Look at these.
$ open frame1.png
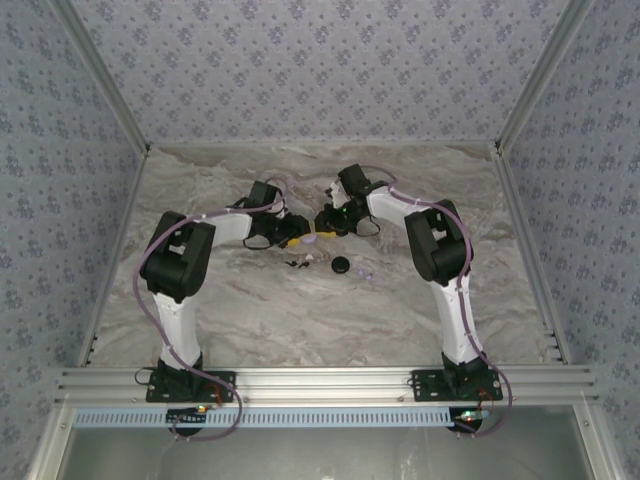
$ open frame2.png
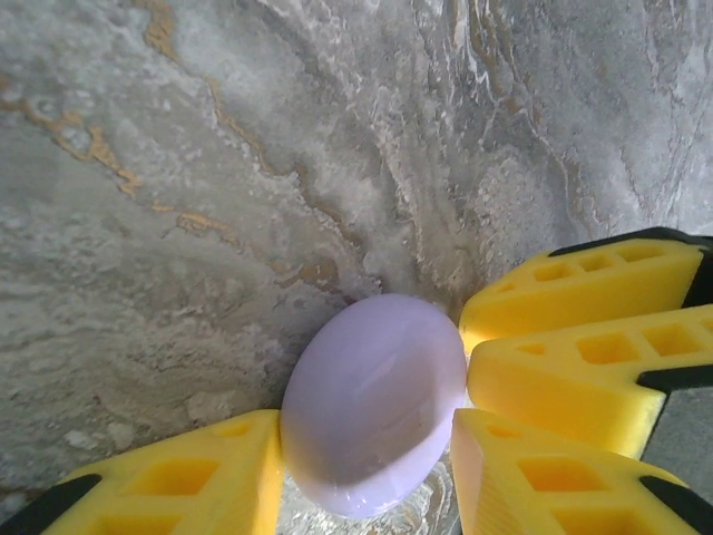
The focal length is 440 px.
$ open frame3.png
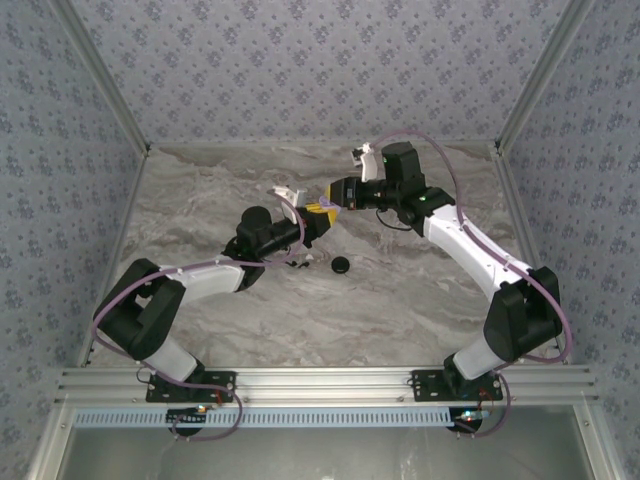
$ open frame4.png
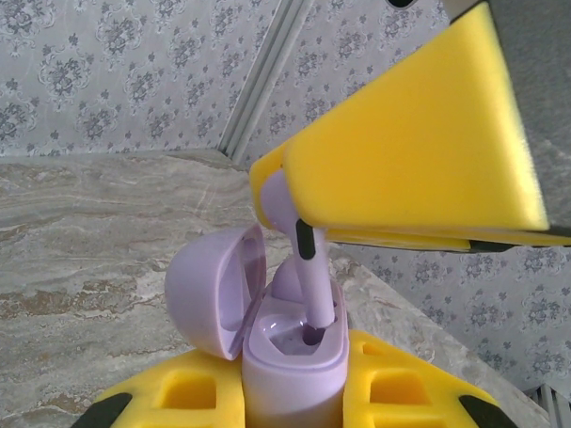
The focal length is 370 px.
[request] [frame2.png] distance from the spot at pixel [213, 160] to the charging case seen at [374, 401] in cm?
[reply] Estimated: 5.1 centimetres.
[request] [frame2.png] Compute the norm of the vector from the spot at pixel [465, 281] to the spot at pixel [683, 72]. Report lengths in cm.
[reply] approx 19.9 centimetres
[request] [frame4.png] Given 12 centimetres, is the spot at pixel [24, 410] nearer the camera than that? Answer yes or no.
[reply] no
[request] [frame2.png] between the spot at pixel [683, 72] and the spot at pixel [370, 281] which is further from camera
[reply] The spot at pixel [683, 72], it's more distant.
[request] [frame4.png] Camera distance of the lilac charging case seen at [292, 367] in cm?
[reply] The camera is 6.2 centimetres from the lilac charging case seen at [292, 367].
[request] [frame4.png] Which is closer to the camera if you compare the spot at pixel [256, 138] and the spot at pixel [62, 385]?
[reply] It's the spot at pixel [62, 385].
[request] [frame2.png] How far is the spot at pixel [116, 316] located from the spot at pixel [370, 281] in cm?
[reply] approx 5.4 centimetres
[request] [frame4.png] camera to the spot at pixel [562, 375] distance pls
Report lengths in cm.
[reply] Depth: 58.3 centimetres.
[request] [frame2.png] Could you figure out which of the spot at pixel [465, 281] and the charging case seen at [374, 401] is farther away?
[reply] I think the spot at pixel [465, 281].
